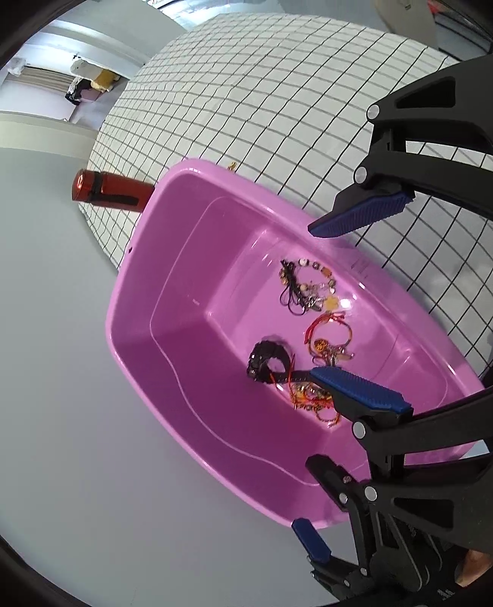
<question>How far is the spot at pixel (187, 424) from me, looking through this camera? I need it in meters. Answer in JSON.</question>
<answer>{"result_m": 0.232}</answer>
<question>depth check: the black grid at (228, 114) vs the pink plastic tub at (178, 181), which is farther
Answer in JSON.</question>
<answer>{"result": "black grid"}</answer>
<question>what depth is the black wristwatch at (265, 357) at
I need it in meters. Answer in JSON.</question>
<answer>{"result_m": 0.307}</answer>
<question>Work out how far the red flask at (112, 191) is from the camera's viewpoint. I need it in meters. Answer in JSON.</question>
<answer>{"result_m": 0.341}</answer>
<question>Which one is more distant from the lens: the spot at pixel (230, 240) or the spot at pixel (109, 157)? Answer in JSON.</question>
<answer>{"result": "spot at pixel (109, 157)"}</answer>
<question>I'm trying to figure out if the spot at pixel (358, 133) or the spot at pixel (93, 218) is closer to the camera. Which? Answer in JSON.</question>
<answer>{"result": "spot at pixel (358, 133)"}</answer>
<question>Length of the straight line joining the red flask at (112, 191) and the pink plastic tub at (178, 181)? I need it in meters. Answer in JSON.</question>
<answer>{"result_m": 0.278}</answer>
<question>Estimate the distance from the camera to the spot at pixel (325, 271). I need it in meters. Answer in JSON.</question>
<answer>{"result_m": 0.305}</answer>
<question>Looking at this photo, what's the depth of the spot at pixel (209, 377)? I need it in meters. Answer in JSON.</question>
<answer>{"result_m": 0.308}</answer>
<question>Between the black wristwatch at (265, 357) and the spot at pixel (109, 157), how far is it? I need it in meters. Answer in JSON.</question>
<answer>{"result_m": 0.746}</answer>
